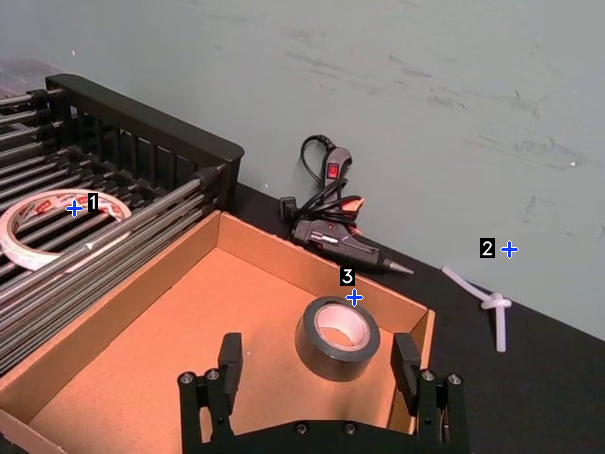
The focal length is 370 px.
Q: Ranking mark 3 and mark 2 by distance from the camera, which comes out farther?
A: Mark 2
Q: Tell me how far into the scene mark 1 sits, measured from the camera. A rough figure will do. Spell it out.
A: Thirty-three centimetres
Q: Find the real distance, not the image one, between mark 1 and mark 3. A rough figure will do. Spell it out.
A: Twenty-six centimetres
